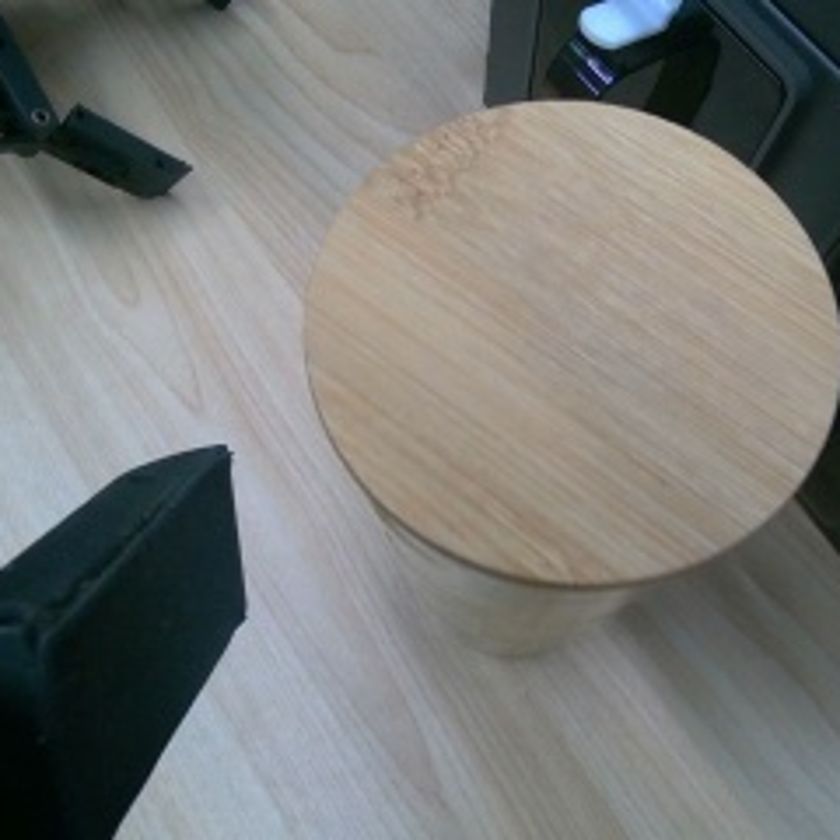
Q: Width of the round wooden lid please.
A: roughly 6.6 cm
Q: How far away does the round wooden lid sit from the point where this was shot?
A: roughly 9.3 cm
